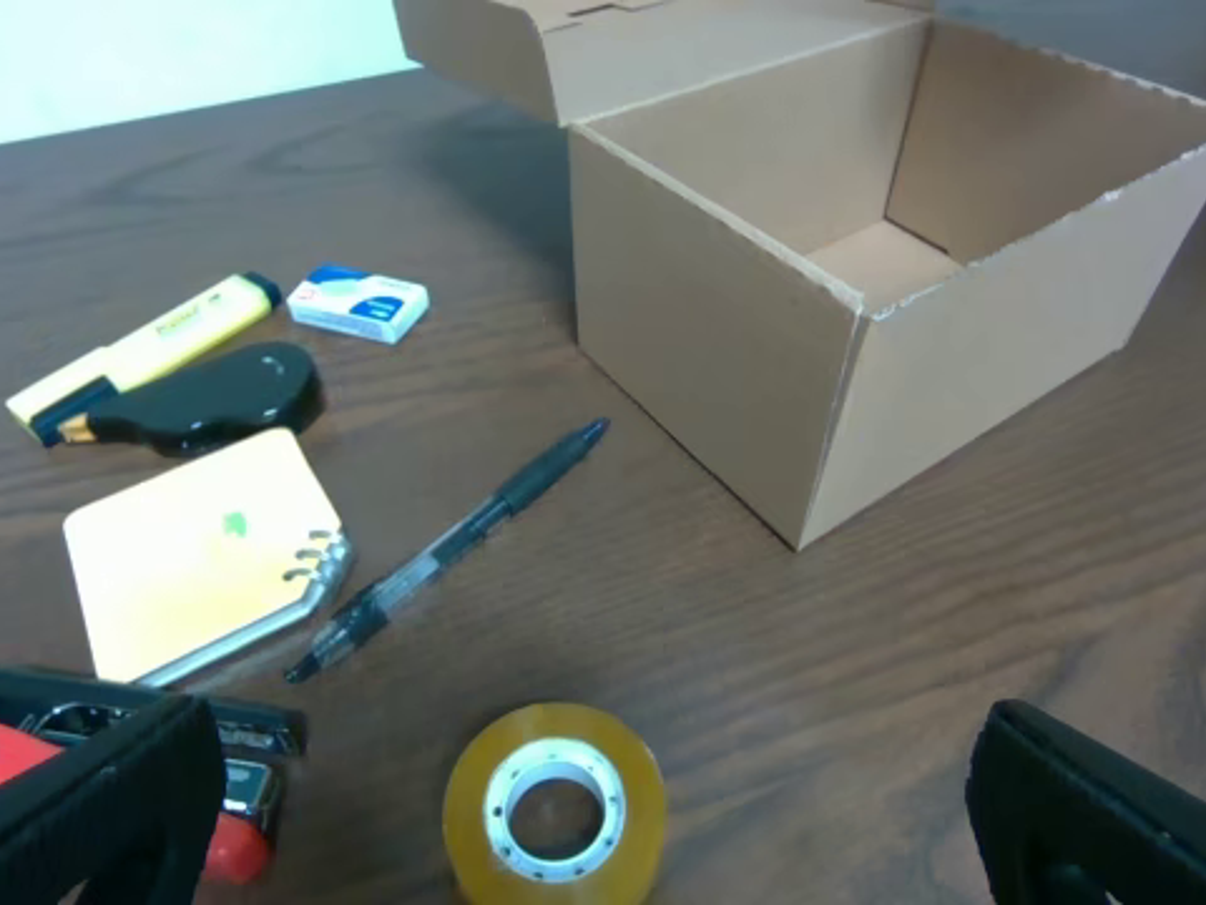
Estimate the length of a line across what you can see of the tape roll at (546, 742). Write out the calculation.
Real size ≈ 5.4 cm
Opposite edges: (445, 804), (664, 804)
Size in the image = 664 − 445 = 219 px
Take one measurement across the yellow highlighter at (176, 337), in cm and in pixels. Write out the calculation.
Real size ≈ 11.5 cm
Opposite edges: (24, 425), (272, 283)
Size in the image = √((272 − 24)² + (425 − 283)²) = 286 px
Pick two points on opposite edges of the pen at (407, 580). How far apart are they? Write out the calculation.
Real size ≈ 14.3 cm
Opposite edges: (287, 680), (598, 421)
Size in the image = √((598 − 287)² + (680 − 421)²) = 405 px
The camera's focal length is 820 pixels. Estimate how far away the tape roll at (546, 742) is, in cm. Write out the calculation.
Depth = focal length × real size / size in the image = 820 × 5.4 / 219 = 20.2 cm
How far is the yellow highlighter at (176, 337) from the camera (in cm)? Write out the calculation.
Depth = focal length × real size / size in the image = 820 × 11.5 / 286 = 33.0 cm
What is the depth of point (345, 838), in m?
0.215
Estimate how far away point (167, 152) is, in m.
0.492
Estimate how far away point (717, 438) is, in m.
0.285
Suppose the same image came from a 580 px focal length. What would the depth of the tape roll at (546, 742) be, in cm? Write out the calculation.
Depth = focal length × real size / size in the image = 580 × 5.4 / 219 = 14.3 cm
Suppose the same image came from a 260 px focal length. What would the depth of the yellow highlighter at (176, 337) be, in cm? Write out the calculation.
Depth = focal length × real size / size in the image = 260 × 11.5 / 286 = 10.5 cm
